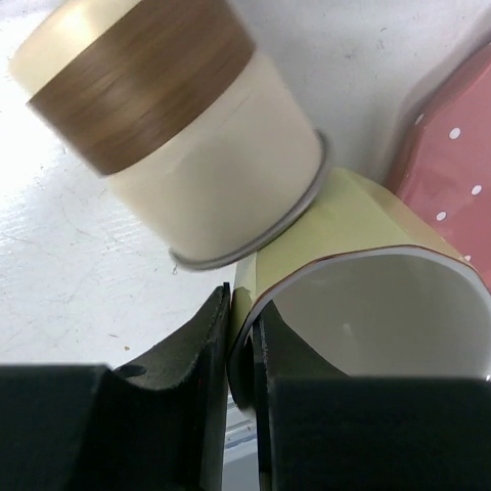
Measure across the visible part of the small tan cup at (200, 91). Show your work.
True span: about 5.9 cm
Edge pixels: (107, 179), (253, 41)
Span in pixels = sqrt((253 - 107)^2 + (179 - 41)^2) = 201 px
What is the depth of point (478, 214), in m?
0.25
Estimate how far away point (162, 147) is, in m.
0.11
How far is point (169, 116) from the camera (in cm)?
10.7
